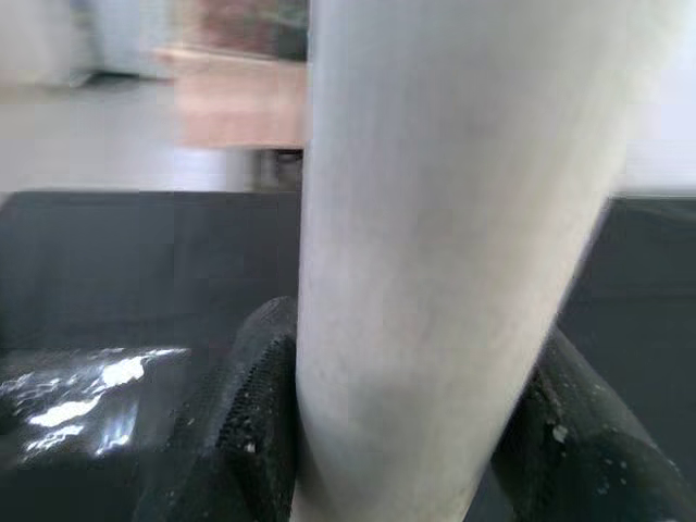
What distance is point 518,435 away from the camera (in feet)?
0.219

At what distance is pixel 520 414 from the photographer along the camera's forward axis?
0.216ft

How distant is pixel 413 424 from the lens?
0.193 feet

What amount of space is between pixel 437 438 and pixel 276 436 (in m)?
0.023

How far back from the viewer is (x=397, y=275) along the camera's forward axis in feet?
0.170

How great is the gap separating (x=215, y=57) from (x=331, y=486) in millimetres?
944

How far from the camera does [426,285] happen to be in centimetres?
5.2

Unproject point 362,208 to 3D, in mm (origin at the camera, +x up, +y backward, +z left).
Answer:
(6, -52, -2)

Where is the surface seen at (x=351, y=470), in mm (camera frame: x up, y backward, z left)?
(-32, -66, -1)

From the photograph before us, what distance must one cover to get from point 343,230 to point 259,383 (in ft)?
0.088

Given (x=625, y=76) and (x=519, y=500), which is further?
(x=519, y=500)

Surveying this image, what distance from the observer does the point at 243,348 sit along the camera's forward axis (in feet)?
0.228

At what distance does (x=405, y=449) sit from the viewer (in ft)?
0.202

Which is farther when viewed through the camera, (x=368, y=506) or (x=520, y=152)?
(x=368, y=506)

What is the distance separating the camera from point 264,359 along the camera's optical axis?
0.067 metres

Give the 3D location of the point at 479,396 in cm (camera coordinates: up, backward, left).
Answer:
(-1.9, -5.8, -1.7)

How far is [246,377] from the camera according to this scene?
0.064 m

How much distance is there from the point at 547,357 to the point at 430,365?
2.4 cm

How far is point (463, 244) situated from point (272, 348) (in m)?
0.035

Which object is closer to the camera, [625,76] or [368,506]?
[625,76]

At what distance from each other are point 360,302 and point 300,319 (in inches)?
0.53
